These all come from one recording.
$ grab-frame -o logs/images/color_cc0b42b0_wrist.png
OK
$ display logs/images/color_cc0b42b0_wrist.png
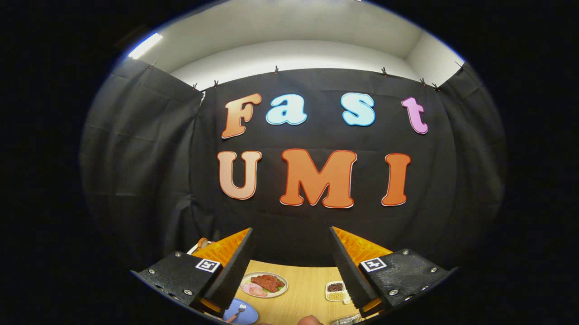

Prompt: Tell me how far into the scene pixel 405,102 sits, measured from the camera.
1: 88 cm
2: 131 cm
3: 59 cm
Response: 3: 59 cm

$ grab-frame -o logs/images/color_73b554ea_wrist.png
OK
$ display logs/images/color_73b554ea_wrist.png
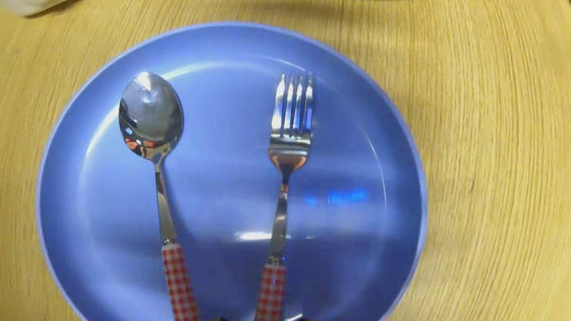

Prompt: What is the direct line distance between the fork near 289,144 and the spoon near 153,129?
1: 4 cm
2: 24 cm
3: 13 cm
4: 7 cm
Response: 4: 7 cm

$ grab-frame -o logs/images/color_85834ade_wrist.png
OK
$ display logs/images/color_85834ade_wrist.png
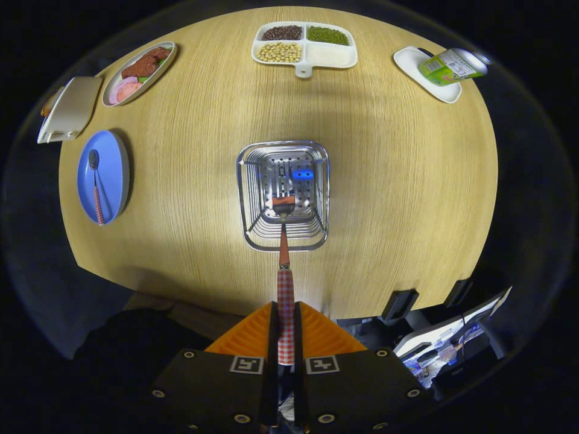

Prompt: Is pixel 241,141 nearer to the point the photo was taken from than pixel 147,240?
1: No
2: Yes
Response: 2: Yes

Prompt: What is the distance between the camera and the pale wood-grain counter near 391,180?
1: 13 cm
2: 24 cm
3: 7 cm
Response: 2: 24 cm

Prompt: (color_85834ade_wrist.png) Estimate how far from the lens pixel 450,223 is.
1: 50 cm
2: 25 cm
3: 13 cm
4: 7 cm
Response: 2: 25 cm

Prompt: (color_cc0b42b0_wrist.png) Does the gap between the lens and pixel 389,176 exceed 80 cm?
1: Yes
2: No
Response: 2: No

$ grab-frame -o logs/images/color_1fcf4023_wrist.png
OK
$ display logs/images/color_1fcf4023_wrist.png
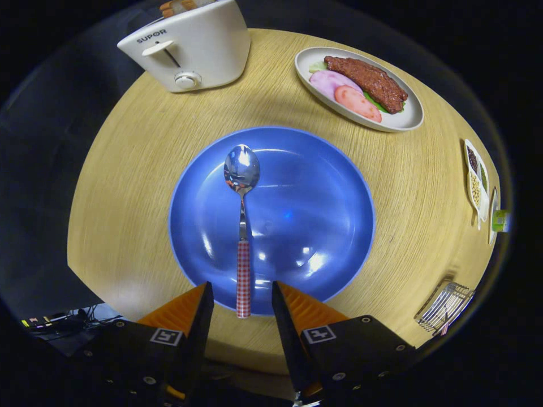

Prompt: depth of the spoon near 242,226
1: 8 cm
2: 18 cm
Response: 2: 18 cm

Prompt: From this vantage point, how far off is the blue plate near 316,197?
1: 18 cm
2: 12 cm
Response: 1: 18 cm

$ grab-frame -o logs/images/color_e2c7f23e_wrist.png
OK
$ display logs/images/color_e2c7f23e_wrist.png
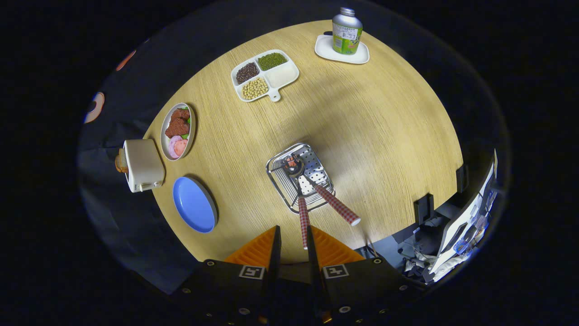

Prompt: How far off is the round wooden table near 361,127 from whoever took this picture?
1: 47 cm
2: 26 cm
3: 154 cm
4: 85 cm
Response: 2: 26 cm

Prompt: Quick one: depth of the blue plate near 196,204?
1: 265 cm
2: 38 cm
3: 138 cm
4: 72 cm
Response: 2: 38 cm

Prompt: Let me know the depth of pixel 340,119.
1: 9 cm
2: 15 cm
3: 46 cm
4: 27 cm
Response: 4: 27 cm

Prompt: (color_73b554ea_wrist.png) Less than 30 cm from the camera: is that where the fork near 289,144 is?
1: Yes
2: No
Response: 1: Yes

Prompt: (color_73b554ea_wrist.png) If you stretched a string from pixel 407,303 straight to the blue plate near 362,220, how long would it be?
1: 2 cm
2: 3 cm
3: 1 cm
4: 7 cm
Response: 4: 7 cm

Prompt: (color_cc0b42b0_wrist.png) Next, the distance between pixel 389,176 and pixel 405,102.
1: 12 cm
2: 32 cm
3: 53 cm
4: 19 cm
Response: 3: 53 cm

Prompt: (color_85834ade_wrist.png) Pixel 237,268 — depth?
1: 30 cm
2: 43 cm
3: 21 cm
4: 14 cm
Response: 1: 30 cm

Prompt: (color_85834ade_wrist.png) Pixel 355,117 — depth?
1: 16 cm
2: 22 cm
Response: 2: 22 cm

